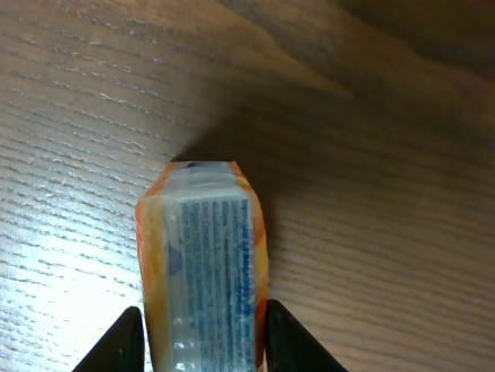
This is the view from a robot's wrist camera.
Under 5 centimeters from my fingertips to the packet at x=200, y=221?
Yes.
